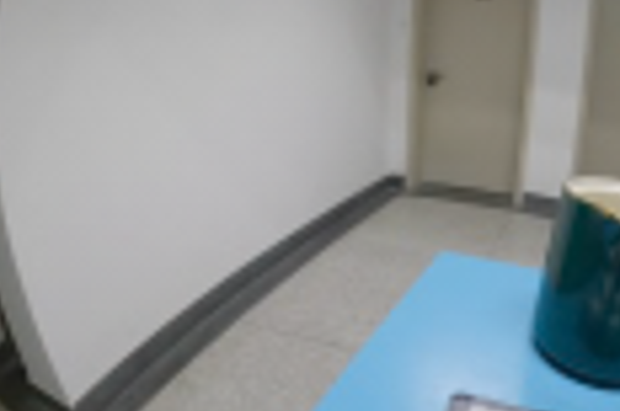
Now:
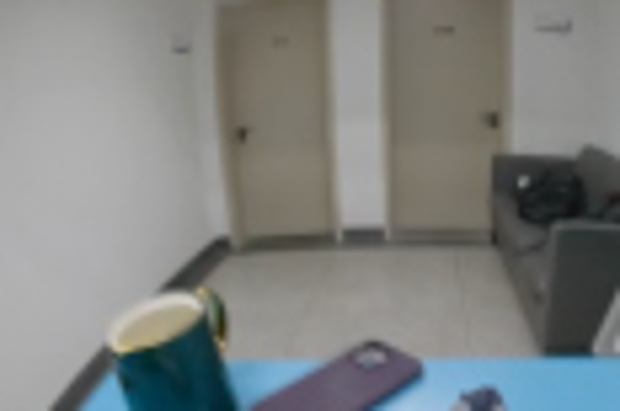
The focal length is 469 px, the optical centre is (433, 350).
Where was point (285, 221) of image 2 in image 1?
[464, 174]
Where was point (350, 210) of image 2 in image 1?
[534, 177]
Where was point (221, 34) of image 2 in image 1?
out of view
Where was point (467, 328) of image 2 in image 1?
out of view
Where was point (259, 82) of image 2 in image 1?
[457, 32]
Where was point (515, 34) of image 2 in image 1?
out of view
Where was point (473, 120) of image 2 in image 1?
out of view
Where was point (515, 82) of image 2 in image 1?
out of view
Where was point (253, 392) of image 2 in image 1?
out of view
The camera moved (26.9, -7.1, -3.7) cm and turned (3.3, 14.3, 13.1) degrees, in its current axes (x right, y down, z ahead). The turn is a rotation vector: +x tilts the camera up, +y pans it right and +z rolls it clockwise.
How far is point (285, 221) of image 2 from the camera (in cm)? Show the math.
Match in image 1: (464, 174)
Lens distortion: too large to triangulate
Depth ≈ 368.8 cm
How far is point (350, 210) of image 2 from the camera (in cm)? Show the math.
Match in image 1: (534, 177)
Lens distortion: too large to triangulate
Depth ≈ 356.9 cm
